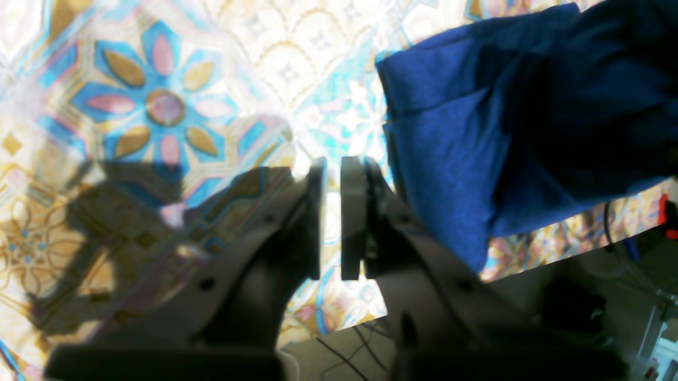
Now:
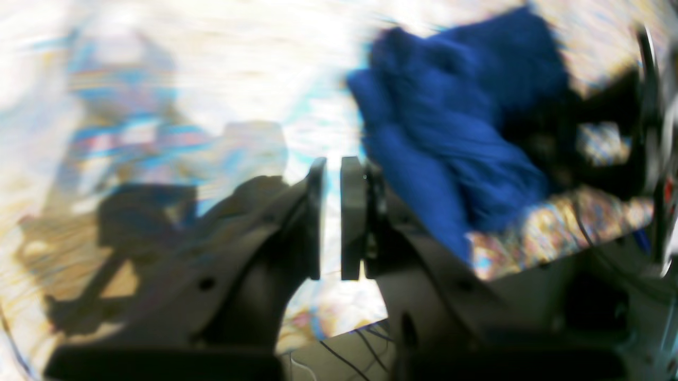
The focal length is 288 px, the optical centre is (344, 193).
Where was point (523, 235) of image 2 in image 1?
[530, 239]
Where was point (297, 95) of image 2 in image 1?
[306, 81]
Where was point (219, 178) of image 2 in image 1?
[218, 168]
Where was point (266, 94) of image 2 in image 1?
[273, 78]
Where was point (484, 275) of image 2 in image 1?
[488, 275]
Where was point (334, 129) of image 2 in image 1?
[344, 119]
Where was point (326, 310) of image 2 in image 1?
[325, 309]
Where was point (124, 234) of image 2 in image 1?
[113, 223]
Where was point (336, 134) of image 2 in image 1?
[346, 125]
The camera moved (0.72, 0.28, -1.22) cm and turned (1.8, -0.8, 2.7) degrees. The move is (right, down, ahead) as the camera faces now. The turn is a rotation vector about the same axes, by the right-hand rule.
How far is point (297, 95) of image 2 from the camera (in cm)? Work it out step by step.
Same point in image 1: (306, 81)
Lens distortion: small
With the camera's turn undone = (306, 81) rotated by (-1.8, 0.8, -2.7) degrees = (306, 93)
Shift in x = 306 - 297 = 9 px, too small to triangulate
Depth by eye ≈ 18.9 cm
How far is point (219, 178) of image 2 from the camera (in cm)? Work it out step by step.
Same point in image 1: (218, 168)
Lens distortion: small
With the camera's turn undone = (218, 168) rotated by (-1.8, 0.8, -2.7) degrees = (222, 183)
Shift in y = 183 - 178 = 5 px, too small to triangulate
Depth by eye ≈ 17.4 cm
